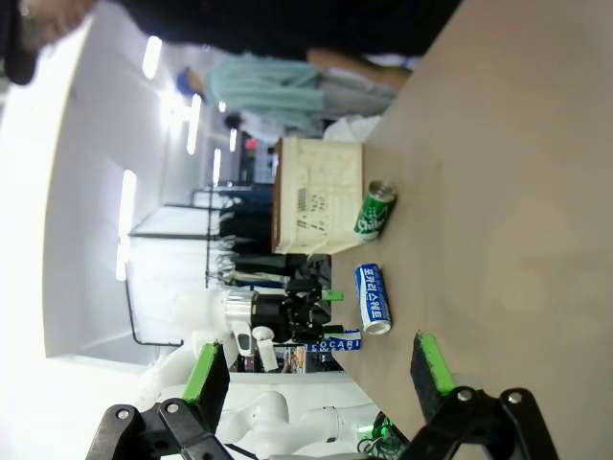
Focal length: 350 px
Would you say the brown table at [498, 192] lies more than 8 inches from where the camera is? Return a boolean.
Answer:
true
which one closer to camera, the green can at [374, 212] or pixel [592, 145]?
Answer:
Between the green can at [374, 212] and pixel [592, 145], the one closer to the camera is pixel [592, 145].
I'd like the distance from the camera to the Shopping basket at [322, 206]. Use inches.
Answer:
From where the picture was taken, the Shopping basket at [322, 206] is about 32.0 inches away.
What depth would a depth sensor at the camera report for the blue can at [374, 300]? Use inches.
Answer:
The camera depth at the blue can at [374, 300] is 24.5 inches.
